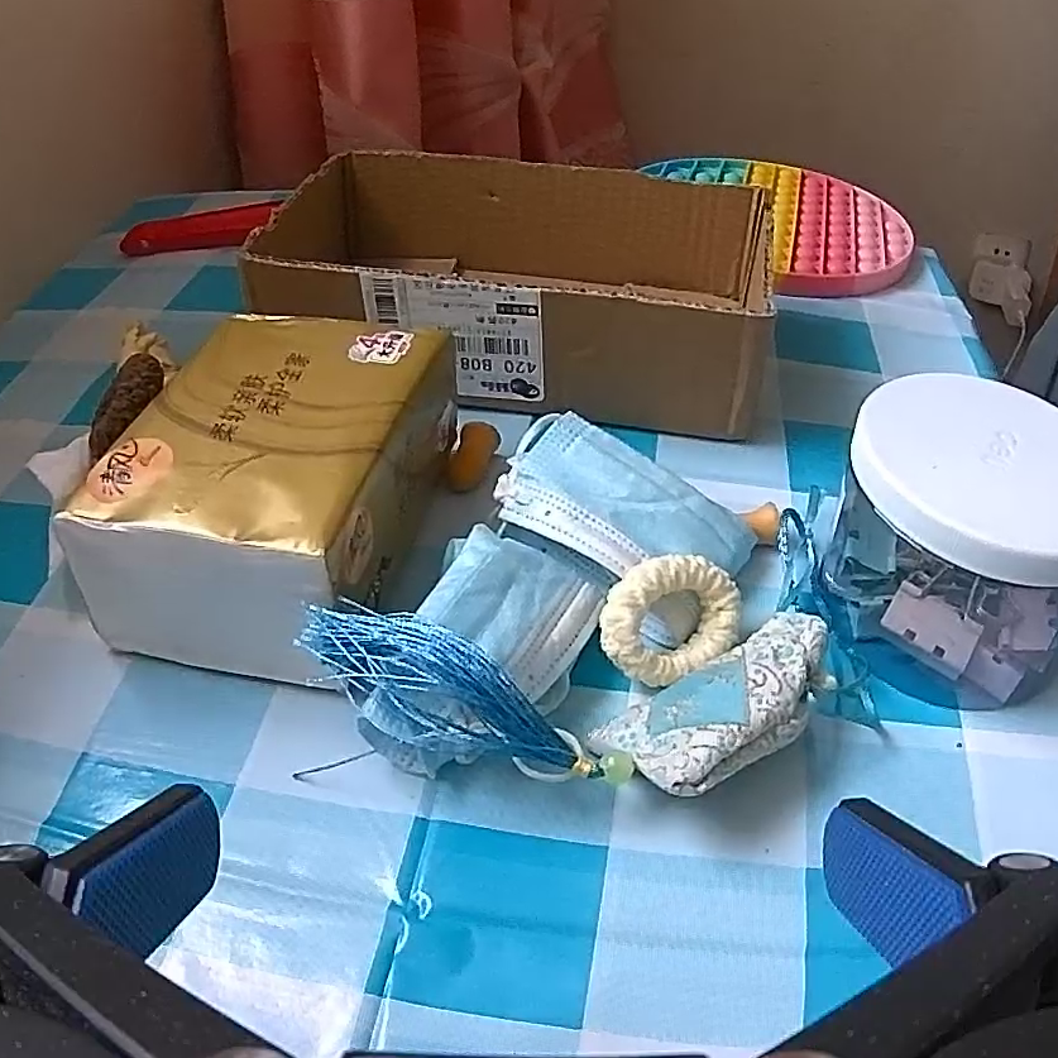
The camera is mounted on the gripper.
Input: If every pixel's x is replaced by image width minus x, does the blue tassel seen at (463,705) then sit to the right or left of the gold tissue pack?
Output: left
Input: If the frame were rotated by one half-turn, where would the gold tissue pack sit relative to the blue tassel, left or right?
Output: right
Input: Rejecting the object shown lower in the frame, which of the gold tissue pack or the blue tassel would be chosen?
Output: the gold tissue pack
